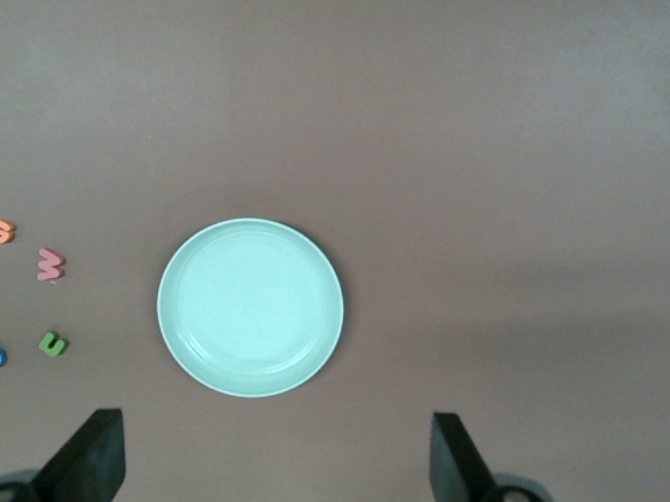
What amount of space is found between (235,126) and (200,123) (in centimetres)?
3.7

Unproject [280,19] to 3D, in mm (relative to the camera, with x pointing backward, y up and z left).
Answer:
(-524, 237, 56)

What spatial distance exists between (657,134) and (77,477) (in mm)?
614

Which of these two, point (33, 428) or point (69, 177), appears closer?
point (69, 177)

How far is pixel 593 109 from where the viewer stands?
54.7cm

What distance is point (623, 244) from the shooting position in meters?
0.57

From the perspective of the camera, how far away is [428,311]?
1.921 ft

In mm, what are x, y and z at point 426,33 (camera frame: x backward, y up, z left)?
(-529, 223, -93)

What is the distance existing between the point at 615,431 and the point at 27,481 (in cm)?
65.6

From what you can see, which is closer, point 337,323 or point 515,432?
point 337,323

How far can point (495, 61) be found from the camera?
21.10 inches

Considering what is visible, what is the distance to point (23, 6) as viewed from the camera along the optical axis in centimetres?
51.6

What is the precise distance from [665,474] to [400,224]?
43.2cm

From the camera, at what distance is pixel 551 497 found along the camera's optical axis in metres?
0.63

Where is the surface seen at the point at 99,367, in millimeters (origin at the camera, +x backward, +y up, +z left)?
(-592, -134, 271)

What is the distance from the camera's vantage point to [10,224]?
1.828 ft

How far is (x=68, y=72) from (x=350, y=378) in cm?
45.1

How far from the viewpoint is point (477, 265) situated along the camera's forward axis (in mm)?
576

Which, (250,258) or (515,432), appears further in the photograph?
(515,432)

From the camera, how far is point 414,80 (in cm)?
53.8

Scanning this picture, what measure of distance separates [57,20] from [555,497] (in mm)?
770
